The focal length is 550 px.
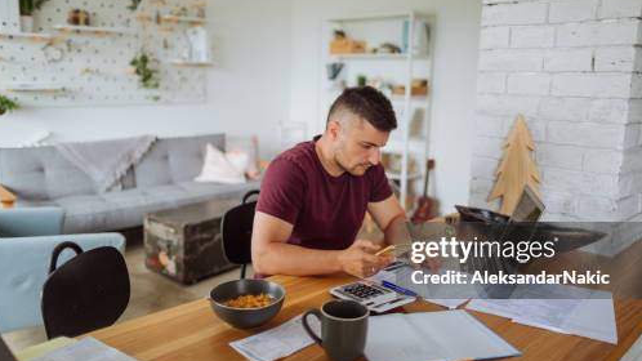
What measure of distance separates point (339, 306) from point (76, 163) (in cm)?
366

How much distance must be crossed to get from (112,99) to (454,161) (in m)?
2.94

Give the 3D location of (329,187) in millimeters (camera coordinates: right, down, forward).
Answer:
(27, 23, 1755)

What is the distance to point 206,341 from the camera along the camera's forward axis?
110cm

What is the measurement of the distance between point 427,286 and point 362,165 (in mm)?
469

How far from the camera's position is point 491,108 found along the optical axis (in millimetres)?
2040

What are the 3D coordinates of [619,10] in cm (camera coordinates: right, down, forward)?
(92, -52, 169)

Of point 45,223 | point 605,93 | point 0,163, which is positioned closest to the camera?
point 605,93

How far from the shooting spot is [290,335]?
1.12m

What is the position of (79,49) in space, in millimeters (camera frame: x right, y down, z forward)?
(-1887, -1021, 4330)

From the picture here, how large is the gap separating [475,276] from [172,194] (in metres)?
3.28

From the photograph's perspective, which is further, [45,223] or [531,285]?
[45,223]

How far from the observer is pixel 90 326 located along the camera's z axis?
144cm

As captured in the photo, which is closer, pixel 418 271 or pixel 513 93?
pixel 418 271

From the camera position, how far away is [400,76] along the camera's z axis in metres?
5.10

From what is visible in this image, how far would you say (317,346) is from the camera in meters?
1.09

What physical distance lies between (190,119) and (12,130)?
1.53 meters

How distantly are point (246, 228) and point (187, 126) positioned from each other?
3326 millimetres

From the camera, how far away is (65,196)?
407 centimetres

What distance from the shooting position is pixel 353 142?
1665 millimetres

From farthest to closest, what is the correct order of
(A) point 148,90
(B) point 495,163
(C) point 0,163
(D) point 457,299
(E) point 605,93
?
1. (A) point 148,90
2. (C) point 0,163
3. (B) point 495,163
4. (E) point 605,93
5. (D) point 457,299

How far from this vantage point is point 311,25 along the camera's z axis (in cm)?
575

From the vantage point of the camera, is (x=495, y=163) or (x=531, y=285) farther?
(x=495, y=163)
